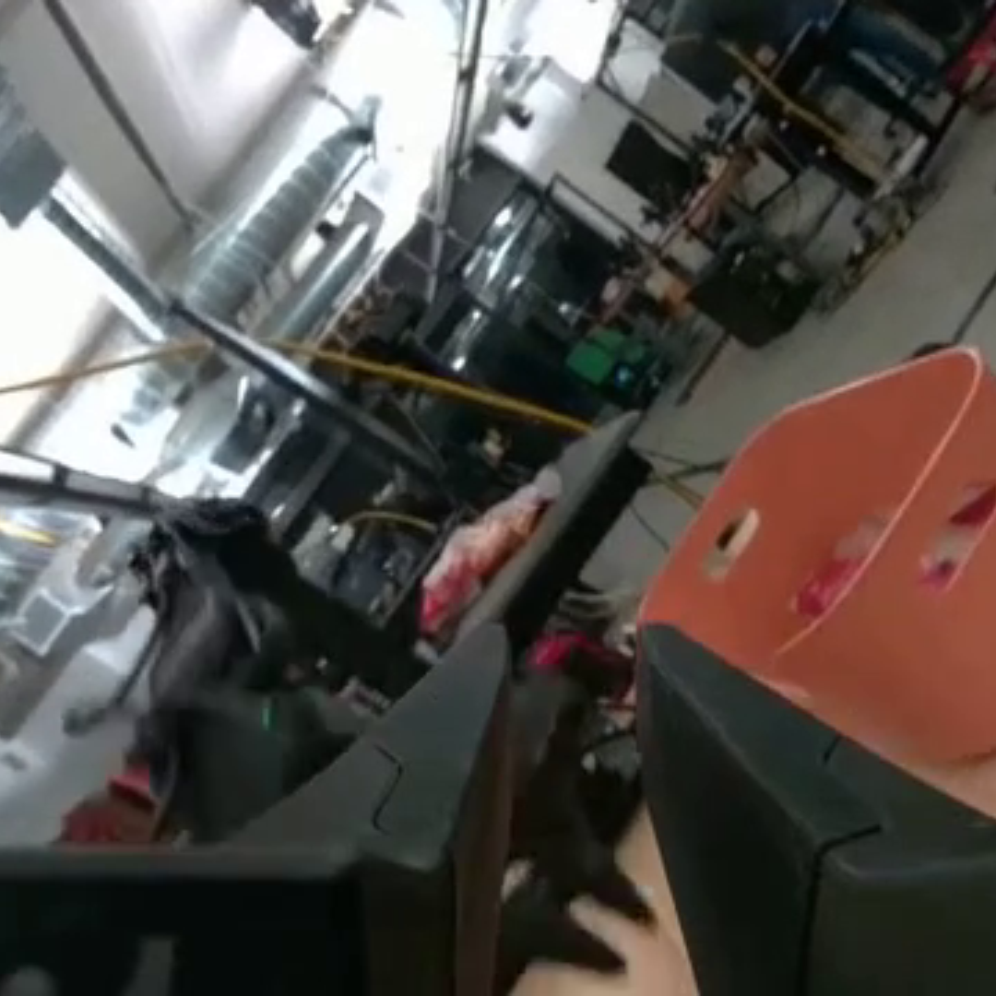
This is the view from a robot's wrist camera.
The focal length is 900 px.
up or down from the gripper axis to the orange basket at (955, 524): Down.
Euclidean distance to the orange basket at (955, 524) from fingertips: 14 inches.
